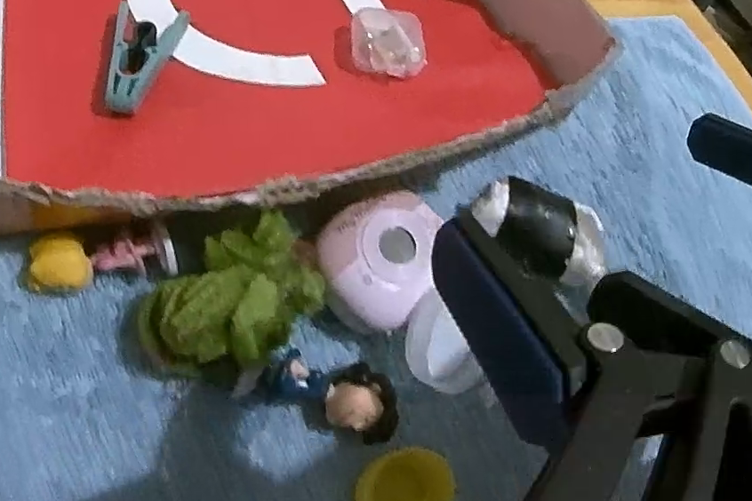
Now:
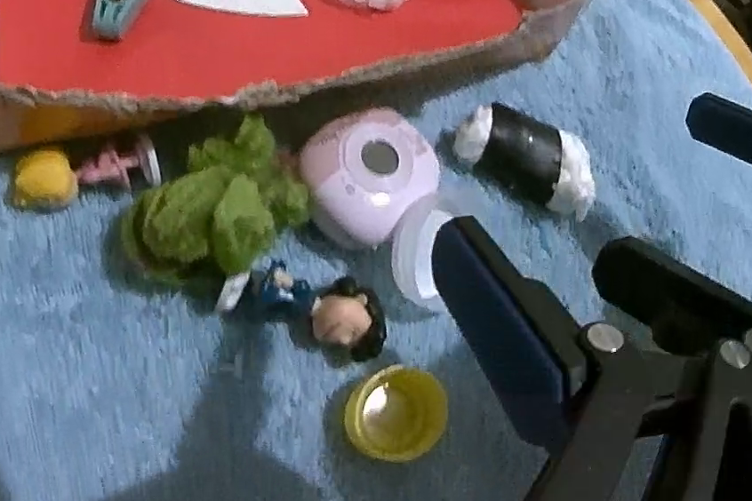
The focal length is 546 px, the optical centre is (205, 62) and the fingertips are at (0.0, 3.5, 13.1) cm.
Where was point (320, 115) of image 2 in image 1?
[337, 200]
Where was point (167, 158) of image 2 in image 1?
[183, 244]
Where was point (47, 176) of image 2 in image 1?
[62, 266]
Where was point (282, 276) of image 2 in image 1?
[298, 367]
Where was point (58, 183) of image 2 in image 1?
[73, 274]
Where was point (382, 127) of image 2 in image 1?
[401, 213]
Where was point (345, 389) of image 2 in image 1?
[356, 471]
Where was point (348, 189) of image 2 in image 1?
[365, 279]
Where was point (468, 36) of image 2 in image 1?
[489, 116]
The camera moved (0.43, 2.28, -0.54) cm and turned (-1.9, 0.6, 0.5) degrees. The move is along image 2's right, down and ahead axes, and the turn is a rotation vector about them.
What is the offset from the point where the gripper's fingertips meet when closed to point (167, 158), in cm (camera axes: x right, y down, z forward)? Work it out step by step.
In image 1: (183, 244)
Lens distortion: too large to triangulate
Depth by eye ~ 18.3 cm
Right of the camera = (x - centre x) * depth / focal length = (167 - 205) * 18.3 / 546 = -1.3 cm
Down from the camera = (y - centre y) * depth / focal length = (158 - 62) * 18.3 / 546 = 3.2 cm
Offset = (right, down, depth) - fingertips = (-1.3, 3.2, 18.3) - (0.0, 3.5, 13.1) = (-1.3, -0.3, 5.2) cm
Between the fingers? no
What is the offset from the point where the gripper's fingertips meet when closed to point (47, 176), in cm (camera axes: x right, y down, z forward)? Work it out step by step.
In image 1: (62, 266)
Lens distortion: too large to triangulate
Depth by eye ~ 16.5 cm
Right of the camera ~ -5.0 cm
Down from the camera ~ 3.6 cm
Offset = (right, down, depth) - fingertips = (-5.0, 3.6, 16.5) - (0.0, 3.5, 13.1) = (-5.0, 0.1, 3.4) cm
Between the fingers? no
